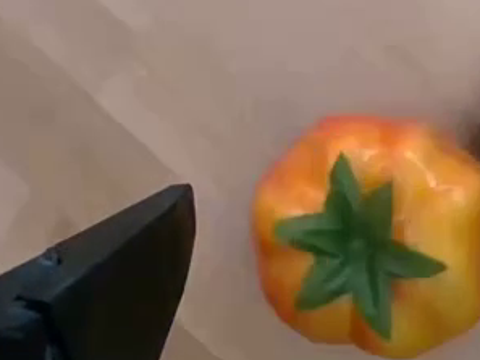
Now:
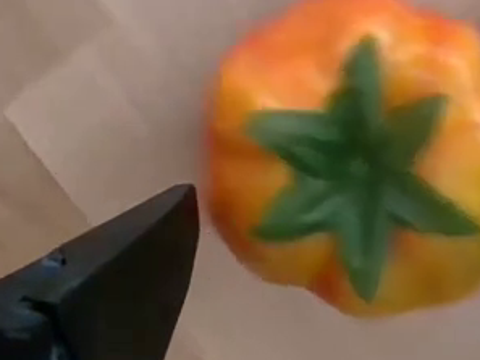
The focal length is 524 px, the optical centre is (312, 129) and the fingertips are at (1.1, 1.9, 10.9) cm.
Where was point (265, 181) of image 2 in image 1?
[296, 268]
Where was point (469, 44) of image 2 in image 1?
[416, 138]
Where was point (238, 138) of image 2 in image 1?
[273, 240]
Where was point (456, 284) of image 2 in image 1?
[451, 313]
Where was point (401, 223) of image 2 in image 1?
[395, 276]
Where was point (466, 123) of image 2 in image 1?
[424, 194]
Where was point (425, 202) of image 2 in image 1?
[406, 258]
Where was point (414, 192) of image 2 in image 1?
[396, 253]
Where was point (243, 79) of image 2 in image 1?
[268, 200]
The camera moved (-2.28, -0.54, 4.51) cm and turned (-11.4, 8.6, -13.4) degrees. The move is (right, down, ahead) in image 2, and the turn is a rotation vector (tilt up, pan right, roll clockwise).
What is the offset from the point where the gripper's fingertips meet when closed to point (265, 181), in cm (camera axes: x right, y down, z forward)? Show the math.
Same point in image 1: (296, 268)
Lens distortion: small
Corrected for the turn = (296, 268) rotated by (11.4, -8.6, 13.4) degrees = (199, 147)
Shift in x = 199 - 265 = -66 px
Pixels from centre = 199 - 312 = -113 px
Depth = (focal length · move right - pixels from centre · move ahead) / shift = (524 · (-2.28) - (-113) · 4.51) / (-66) = (-1194.72 - (-509.63)) / (-66) = -685.09 / (-66) = 10.4 cm
Right of the camera = (x - centre x) · depth / focal length = (265 - 312) · 10.4 / 524 = -0.9 cm
Down from the camera = (y - centre y) · depth / focal length = (181 - 129) · 10.4 / 524 = 1.0 cm
Offset = (right, down, depth) - fingertips = (-0.9, 1.0, 10.4) - (1.1, 1.9, 10.9) = (-2.0, -0.9, -0.5) cm
Between the fingers? maybe
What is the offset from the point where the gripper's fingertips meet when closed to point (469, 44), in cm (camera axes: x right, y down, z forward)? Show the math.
Same point in image 1: (416, 138)
Lens distortion: small
Corrected for the turn = (416, 138) rotated by (11.4, -8.6, 13.4) degrees = (345, 49)
Shift in x = 345 - 469 = -124 px
Pixels from centre = 345 - 312 = 33 px
Depth = (focal length · move right - pixels from centre · move ahead) / shift = (524 · (-2.28) - 33 · 4.51) / (-124) = (-1194.72 - 148.83) / (-124) = -1343.55 / (-124) = 10.8 cm
Right of the camera = (x - centre x) · depth / focal length = (469 - 312) · 10.8 / 524 = 3.2 cm
Down from the camera = (y - centre y) · depth / focal length = (44 - 129) · 10.8 / 524 = -1.8 cm
Offset = (right, down, depth) - fingertips = (3.2, -1.8, 10.8) - (1.1, 1.9, 10.9) = (2.1, -3.7, -0.1) cm
Between the fingers? no
